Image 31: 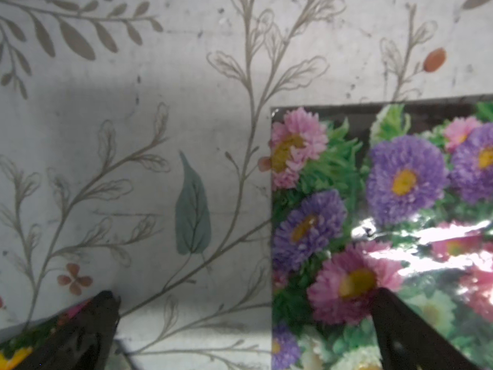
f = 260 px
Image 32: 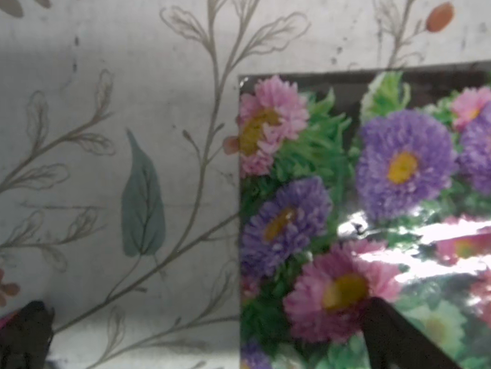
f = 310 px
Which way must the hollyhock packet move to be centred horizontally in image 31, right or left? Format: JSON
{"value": "left"}
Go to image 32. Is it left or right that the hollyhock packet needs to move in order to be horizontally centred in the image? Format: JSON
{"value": "left"}
